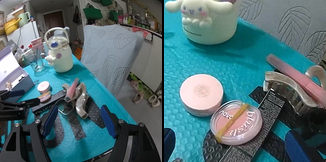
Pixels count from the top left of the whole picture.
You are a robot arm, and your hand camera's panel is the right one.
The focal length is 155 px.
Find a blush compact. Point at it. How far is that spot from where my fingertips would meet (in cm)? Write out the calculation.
Where the fingertips would meet: at (228, 127), depth ≈ 13.1 cm
Blush compact: at (236, 123), depth ≈ 14.9 cm
Ahead = object depth - fingertip depth = 14.9 - 13.1 = 1.8 cm
Right of the fingertips ≈ 0.8 cm
Down from the fingertips ≈ 0.0 cm
Total distance = √(ahead² + right² + down²) = √(1.8² + 0.8² + 0.0²) = 2.0 cm
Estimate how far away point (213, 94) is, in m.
0.174
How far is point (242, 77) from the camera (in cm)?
22.2
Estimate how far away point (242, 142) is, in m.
0.143
